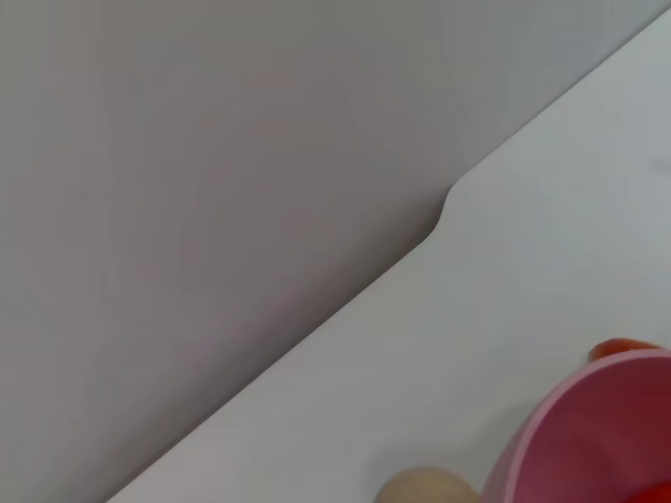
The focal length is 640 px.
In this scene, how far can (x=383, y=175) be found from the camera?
17.76 inches

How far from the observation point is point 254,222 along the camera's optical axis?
0.393 metres

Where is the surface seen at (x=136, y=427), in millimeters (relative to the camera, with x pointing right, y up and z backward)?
(-124, -112, -417)

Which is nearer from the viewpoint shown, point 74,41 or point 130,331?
point 74,41

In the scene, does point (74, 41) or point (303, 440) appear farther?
point (303, 440)

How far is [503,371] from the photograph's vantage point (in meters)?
0.386

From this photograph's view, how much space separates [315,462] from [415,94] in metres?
0.246

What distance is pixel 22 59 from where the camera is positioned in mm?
264

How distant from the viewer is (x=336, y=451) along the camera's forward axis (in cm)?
38.1

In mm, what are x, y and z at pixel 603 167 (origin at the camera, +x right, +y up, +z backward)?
(203, 64, -475)

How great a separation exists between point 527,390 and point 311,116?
0.673 feet

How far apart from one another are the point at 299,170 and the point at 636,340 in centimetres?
22.4

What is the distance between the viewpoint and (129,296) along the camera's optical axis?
1.182 feet

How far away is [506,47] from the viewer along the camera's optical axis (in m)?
0.469

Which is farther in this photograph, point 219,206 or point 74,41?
point 219,206

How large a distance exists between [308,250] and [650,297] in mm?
217

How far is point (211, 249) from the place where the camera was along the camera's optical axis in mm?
381

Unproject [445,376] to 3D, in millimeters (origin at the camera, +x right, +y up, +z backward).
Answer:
(72, -75, -393)

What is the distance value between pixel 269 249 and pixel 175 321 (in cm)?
7.4

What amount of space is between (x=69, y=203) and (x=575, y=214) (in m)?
0.329

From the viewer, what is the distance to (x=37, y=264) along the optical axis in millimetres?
315
